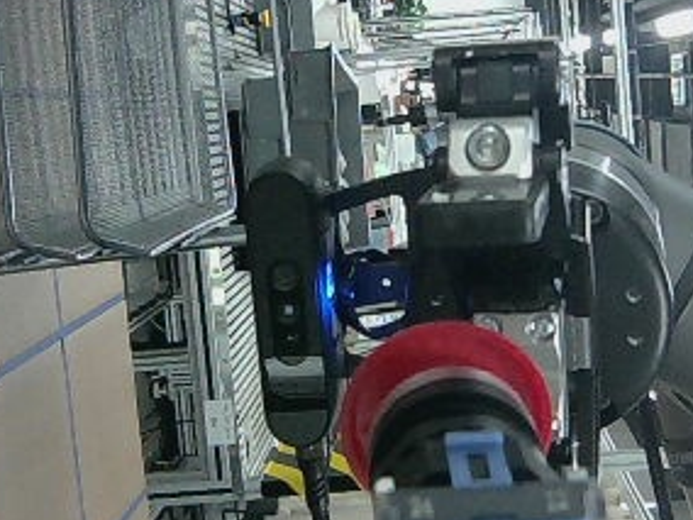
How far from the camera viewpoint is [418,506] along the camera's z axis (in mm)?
136

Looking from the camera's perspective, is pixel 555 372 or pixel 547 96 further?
pixel 555 372

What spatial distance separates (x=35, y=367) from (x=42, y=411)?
0.147 feet

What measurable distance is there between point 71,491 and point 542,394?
40.12 inches

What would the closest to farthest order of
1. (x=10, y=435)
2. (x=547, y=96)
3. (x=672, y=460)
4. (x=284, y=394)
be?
1. (x=547, y=96)
2. (x=284, y=394)
3. (x=672, y=460)
4. (x=10, y=435)

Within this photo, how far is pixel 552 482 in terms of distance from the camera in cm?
13.7

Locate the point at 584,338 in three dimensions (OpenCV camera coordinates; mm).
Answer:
(55, 18, 259)

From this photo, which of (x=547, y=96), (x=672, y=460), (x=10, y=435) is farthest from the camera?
(x=10, y=435)

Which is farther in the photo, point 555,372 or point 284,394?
point 284,394

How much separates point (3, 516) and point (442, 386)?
2.858ft

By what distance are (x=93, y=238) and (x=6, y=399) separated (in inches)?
11.98

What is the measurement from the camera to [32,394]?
1.06 meters

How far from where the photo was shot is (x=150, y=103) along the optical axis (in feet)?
2.91

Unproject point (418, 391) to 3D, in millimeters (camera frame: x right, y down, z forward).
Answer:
(12, 21, 183)

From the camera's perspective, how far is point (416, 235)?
0.25 meters

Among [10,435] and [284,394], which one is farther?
[10,435]

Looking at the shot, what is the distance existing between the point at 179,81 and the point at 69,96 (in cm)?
18.9

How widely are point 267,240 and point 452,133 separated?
121 mm

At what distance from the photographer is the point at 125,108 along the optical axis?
0.82 metres

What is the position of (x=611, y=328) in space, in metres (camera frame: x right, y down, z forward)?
(0.072, 0.018, 0.304)

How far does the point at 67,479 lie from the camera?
1.14 metres

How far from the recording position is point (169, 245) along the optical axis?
823 mm

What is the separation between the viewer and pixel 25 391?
41.11 inches
